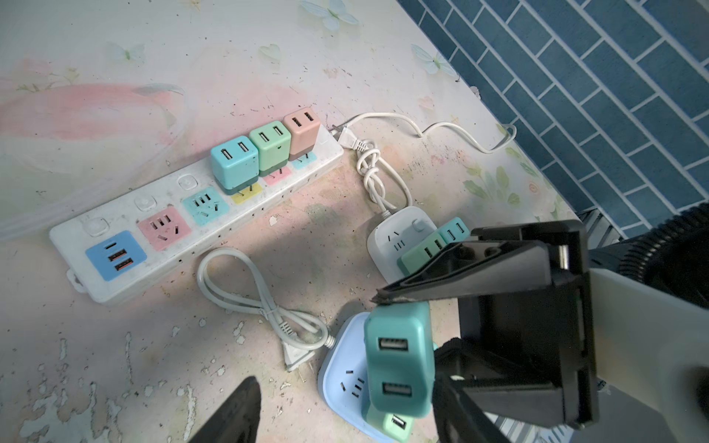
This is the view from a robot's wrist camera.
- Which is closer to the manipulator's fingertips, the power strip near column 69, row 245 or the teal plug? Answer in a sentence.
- The teal plug sits closer.
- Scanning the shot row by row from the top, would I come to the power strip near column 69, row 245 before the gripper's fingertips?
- Yes.
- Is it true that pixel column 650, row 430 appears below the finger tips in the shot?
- Yes.
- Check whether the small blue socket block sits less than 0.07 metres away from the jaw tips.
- no
